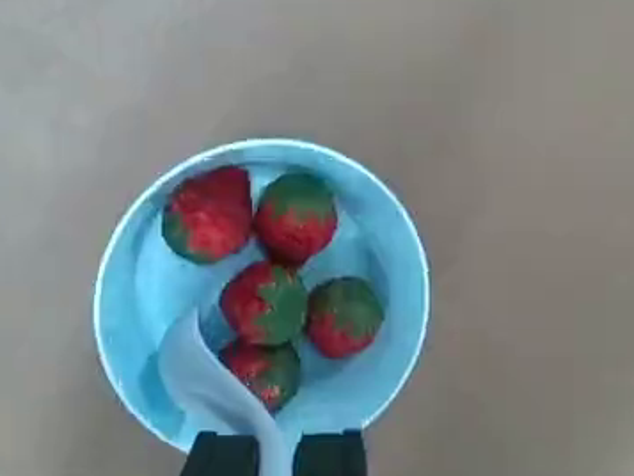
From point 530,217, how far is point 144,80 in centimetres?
17.7

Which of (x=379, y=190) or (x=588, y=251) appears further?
(x=588, y=251)

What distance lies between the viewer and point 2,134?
0.258 metres

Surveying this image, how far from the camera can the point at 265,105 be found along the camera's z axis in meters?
0.278

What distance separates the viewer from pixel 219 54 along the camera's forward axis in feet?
0.890

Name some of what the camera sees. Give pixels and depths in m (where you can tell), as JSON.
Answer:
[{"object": "blue bowl", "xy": [137, 352], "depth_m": 0.252}, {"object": "spoon", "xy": [215, 389]}]

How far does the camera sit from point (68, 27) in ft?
0.846

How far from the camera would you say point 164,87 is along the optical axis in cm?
26.9

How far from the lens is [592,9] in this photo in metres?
0.303

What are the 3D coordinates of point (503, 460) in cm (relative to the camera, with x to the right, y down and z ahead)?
(9.0, 10.8, 32.9)

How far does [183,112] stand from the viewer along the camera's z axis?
27.2 centimetres

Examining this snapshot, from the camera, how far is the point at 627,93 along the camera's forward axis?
0.314 meters

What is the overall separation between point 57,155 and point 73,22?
50 mm

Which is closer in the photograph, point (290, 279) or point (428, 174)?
point (290, 279)

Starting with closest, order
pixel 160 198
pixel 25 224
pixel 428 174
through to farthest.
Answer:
pixel 160 198 → pixel 25 224 → pixel 428 174

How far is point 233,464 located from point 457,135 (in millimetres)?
205

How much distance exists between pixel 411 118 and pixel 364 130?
21mm

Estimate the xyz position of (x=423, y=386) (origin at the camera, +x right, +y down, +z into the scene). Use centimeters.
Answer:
(4.9, 6.8, 31.3)
